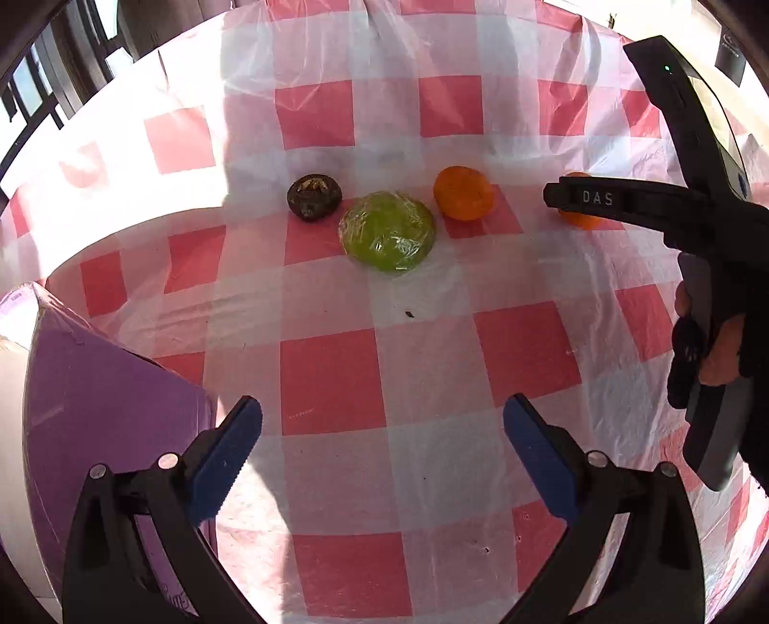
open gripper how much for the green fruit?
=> Roughly 5.5 cm
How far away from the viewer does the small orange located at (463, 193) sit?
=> Roughly 17.2 cm
